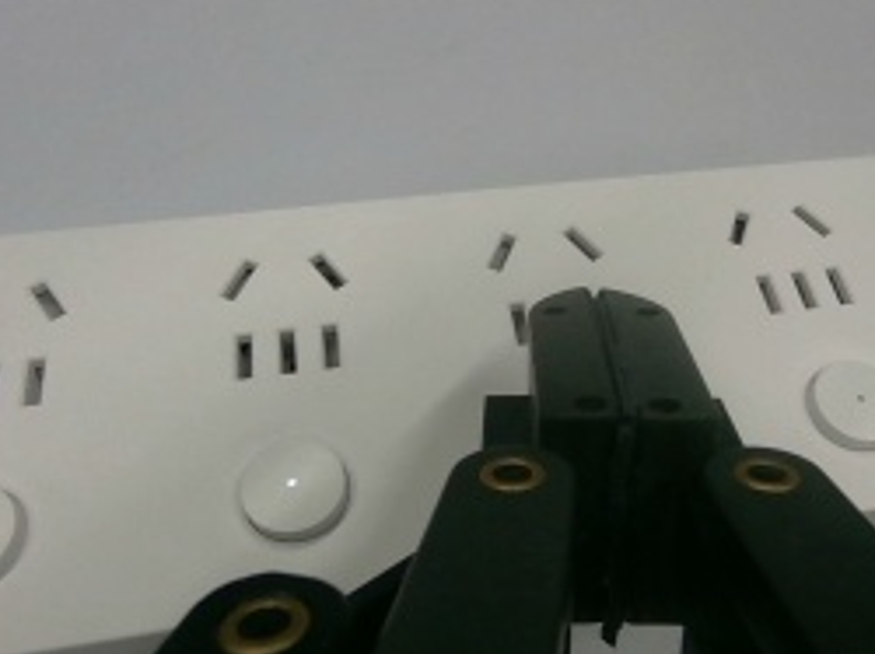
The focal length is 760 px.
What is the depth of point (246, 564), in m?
0.10
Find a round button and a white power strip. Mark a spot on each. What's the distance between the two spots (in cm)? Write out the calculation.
Round button: pixel (295, 487), depth ≈ 10.4 cm
White power strip: pixel (323, 379), depth ≈ 11.4 cm
Offset across the image ≈ 1.5 cm
Depth offset = 11.4 − 10.4 = 1.0 cm
Straight-line distance = √(offset across the image² + depth offset²) = √(1.5² + 1.0²) = 1.8 cm
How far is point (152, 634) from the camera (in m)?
0.10
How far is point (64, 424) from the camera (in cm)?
10.7
